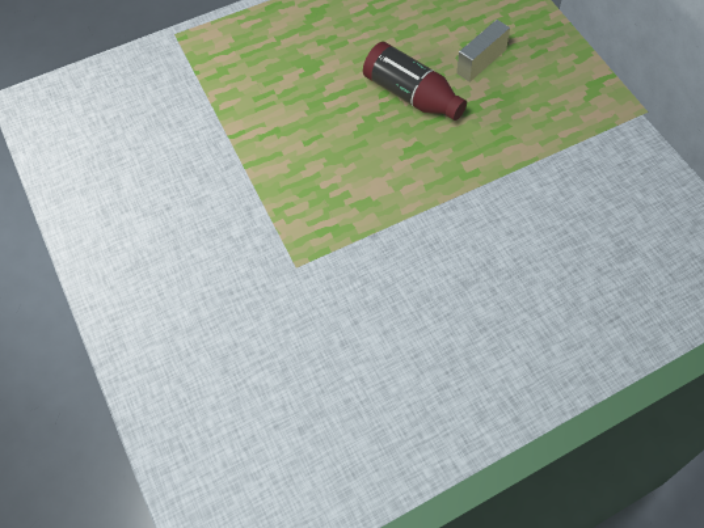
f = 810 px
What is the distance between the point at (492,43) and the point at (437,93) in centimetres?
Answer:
About 11.8 centimetres
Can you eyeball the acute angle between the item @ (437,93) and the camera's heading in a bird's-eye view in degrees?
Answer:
About 46 degrees
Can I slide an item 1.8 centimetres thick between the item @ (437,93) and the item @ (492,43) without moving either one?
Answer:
Yes
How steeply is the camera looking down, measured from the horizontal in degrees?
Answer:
About 61 degrees
